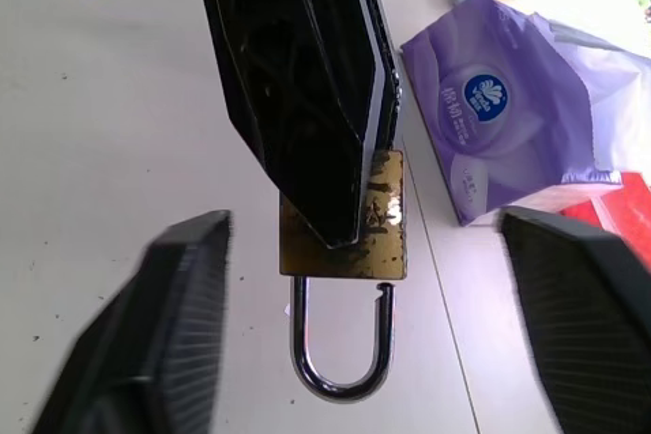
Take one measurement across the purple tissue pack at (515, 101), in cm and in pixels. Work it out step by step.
True size ~ 9.0 cm
Opposite edges: (429, 133), (579, 79)
Size in the image = sqrt((579 - 429)**2 + (133 - 79)**2) = 159 px
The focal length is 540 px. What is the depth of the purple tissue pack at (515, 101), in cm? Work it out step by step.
Distance = focal length * true size / size in the image = 540 * 9.0 / 159 = 30.6 cm
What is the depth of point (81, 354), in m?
0.066
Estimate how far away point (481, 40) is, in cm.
32.3
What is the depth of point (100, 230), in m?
0.180
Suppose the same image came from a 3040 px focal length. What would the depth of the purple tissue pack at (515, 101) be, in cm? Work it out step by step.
Distance = focal length * true size / size in the image = 3040 * 9.0 / 159 = 172.1 cm
